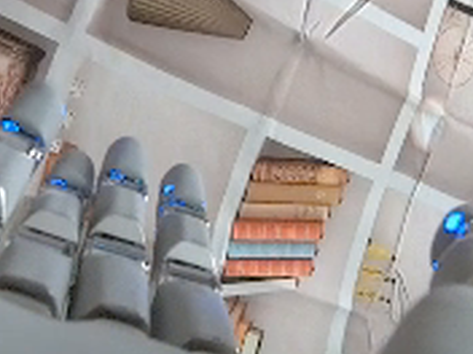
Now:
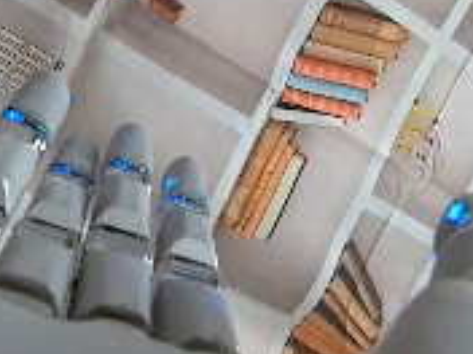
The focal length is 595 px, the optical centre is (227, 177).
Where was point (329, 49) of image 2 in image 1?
[268, 207]
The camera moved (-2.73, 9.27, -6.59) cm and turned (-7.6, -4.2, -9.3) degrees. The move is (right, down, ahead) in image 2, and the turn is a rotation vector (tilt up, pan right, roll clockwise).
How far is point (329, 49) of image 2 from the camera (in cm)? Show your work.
Same point in image 1: (268, 207)
Lens distortion: small, but non-square pixels can throw off triangulation
Depth ~ 68.0 cm
